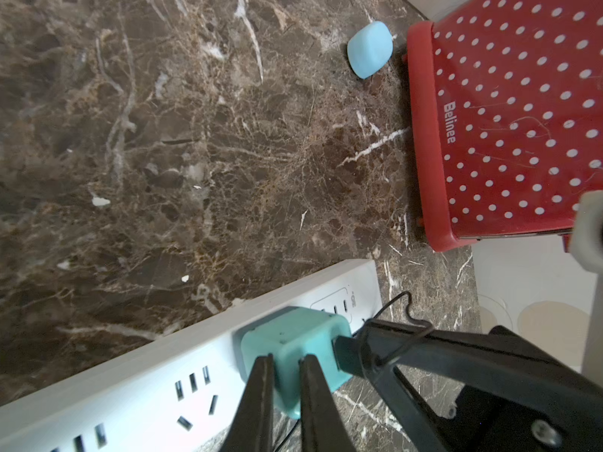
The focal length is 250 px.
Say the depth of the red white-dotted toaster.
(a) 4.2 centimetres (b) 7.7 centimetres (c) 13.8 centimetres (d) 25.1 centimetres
(d)

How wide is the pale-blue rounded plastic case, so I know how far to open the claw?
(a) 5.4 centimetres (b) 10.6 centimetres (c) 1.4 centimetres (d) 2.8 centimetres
(a)

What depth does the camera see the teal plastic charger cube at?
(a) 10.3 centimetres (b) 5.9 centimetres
(a)

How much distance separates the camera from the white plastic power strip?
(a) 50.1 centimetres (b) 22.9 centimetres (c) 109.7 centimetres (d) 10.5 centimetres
(d)

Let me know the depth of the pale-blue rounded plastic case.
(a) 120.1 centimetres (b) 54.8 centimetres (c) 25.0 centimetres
(c)

